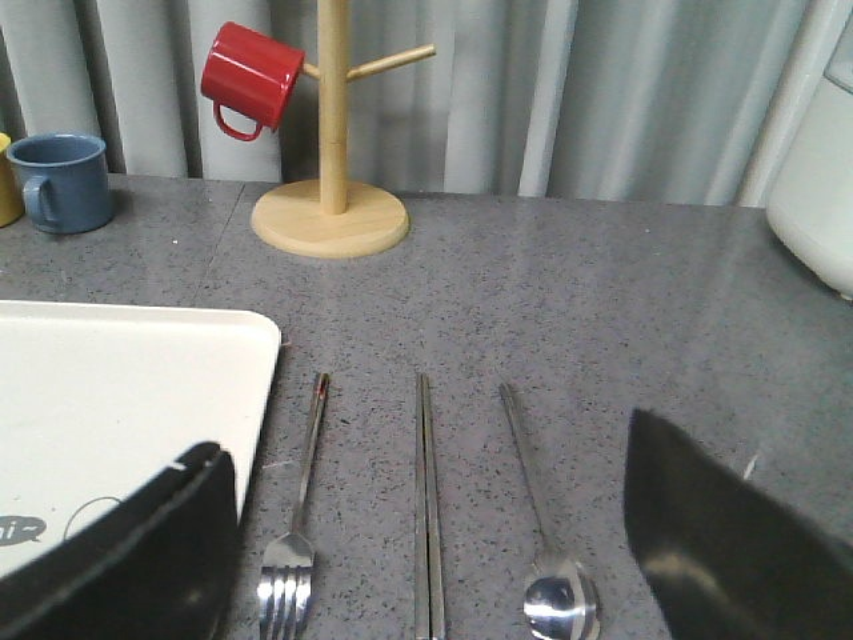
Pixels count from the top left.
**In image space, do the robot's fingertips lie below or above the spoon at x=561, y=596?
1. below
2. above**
2.

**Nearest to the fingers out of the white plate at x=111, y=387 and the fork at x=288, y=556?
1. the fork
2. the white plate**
1.

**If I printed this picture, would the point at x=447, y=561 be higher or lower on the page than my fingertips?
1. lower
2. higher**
1.

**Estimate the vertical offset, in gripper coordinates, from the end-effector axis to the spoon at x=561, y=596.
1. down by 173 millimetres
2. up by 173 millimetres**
1.

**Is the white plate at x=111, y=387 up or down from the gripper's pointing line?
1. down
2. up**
1.

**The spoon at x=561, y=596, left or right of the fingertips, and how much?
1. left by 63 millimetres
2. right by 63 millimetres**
2.

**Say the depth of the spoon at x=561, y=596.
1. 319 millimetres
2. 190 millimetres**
1.

